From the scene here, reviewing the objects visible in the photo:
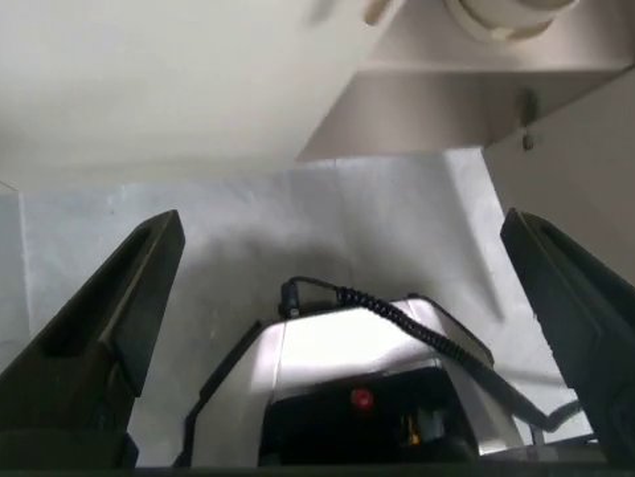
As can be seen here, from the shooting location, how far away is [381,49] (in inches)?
16.57

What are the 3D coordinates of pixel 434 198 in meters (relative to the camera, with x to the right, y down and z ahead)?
(0.231, -0.080, 0.853)

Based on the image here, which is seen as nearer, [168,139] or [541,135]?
[168,139]

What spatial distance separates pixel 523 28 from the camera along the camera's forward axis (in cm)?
45.7

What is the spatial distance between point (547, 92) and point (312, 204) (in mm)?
415

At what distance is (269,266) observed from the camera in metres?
0.787

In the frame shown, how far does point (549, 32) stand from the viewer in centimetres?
48.5

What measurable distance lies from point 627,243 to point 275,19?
0.548 meters

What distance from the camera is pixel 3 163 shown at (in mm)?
418

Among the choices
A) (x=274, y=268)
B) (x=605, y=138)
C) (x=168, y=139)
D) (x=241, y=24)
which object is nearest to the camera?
(x=241, y=24)

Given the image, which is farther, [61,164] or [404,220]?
[404,220]

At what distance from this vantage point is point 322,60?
348mm

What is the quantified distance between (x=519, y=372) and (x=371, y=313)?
49.2 cm

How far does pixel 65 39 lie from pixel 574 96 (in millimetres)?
616

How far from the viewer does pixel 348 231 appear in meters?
0.817

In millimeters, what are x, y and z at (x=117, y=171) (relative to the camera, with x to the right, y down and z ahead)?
(-241, -80, 515)

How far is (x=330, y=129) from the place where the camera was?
2.249 ft

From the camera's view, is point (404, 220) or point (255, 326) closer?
point (255, 326)

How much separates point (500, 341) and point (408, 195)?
36.1cm

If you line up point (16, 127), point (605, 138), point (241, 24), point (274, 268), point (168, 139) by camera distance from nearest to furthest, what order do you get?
point (241, 24)
point (16, 127)
point (168, 139)
point (605, 138)
point (274, 268)

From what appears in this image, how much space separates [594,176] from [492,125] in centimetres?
21.1

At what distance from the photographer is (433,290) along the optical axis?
85.3cm

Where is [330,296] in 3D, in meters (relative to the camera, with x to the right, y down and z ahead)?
(0.018, 0.081, 0.611)
